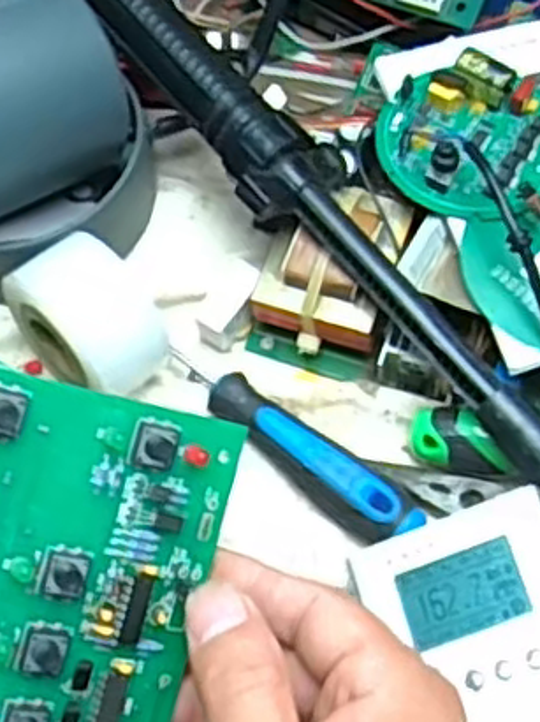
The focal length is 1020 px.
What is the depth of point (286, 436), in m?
0.365
